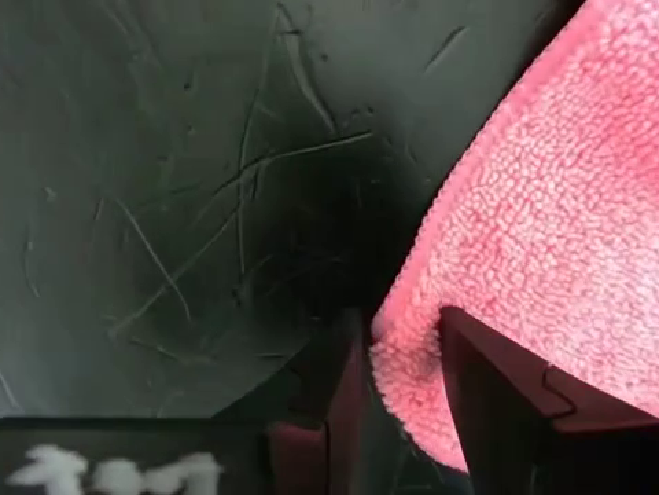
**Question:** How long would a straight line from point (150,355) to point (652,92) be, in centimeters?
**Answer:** ~12.6 cm

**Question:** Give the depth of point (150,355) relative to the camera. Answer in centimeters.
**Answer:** ~10.7 cm

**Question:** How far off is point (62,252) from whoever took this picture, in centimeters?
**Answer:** ~10.1 cm

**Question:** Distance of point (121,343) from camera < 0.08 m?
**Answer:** No

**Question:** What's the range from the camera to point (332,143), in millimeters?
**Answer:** ~96 mm

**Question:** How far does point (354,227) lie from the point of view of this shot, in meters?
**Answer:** ~0.100 m

